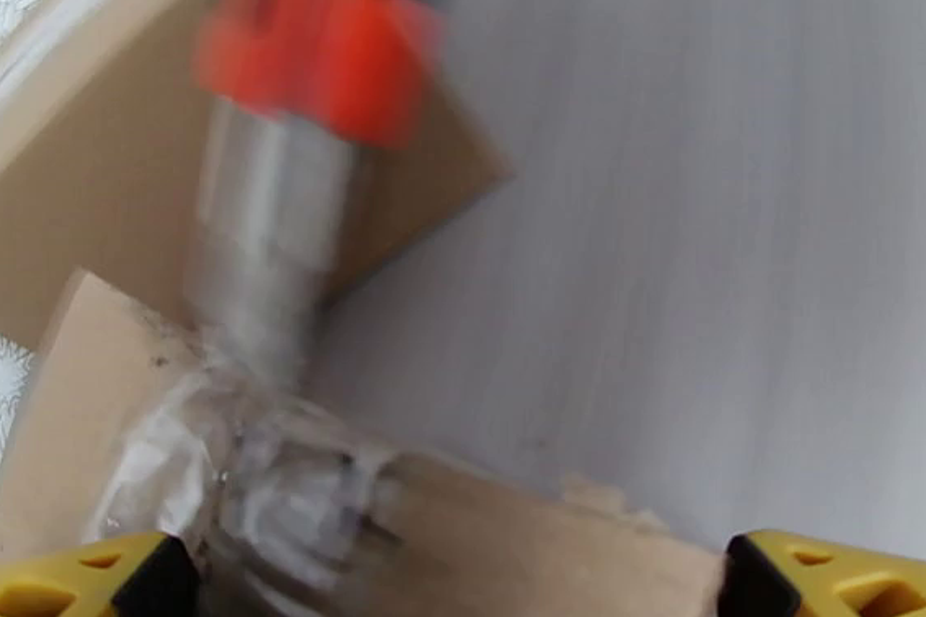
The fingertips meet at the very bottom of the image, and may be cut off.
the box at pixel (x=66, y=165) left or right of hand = left
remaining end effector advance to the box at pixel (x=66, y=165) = 14.0 centimeters
